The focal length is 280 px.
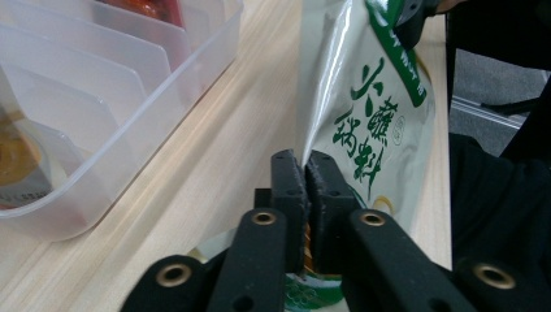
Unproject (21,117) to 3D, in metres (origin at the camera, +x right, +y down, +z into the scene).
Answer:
(-0.098, -0.015, 0.108)

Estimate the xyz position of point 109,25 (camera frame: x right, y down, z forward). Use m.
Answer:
(-0.118, -0.093, 0.199)

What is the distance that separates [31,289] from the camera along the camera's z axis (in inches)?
5.63

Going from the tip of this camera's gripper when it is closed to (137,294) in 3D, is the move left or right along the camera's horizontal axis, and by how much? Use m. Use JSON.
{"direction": "left", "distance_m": 0.035}

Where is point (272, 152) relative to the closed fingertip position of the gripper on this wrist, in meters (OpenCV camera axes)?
(-0.012, -0.010, 0.097)

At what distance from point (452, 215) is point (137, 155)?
289 millimetres

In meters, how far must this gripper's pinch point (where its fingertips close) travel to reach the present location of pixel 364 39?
0.072

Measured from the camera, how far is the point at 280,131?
0.733 ft

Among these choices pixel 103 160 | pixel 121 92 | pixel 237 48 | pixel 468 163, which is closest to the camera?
pixel 103 160

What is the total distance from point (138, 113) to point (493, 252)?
0.311 metres

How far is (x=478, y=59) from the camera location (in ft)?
5.205

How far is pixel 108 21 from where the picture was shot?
0.198 m

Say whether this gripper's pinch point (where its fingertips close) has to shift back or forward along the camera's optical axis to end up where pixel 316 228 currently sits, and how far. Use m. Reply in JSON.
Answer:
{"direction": "back", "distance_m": 0.035}

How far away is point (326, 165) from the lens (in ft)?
0.312

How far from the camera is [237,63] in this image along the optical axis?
0.892ft

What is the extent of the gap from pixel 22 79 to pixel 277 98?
168 millimetres

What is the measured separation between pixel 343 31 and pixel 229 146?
122 mm

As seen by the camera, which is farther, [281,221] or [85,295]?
[85,295]

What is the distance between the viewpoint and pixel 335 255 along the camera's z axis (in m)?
0.077

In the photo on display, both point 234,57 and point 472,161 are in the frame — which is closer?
point 234,57

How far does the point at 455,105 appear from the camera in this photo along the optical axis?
4.248 feet

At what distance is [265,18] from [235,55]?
0.090m

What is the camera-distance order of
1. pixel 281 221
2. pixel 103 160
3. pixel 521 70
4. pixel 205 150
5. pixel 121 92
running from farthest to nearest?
pixel 521 70 → pixel 205 150 → pixel 121 92 → pixel 103 160 → pixel 281 221

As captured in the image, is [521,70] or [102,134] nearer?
[102,134]

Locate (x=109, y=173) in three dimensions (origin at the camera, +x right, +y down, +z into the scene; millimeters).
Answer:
(-89, 9, 150)

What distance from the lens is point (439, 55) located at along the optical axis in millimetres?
315

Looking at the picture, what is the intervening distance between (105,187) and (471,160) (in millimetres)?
355
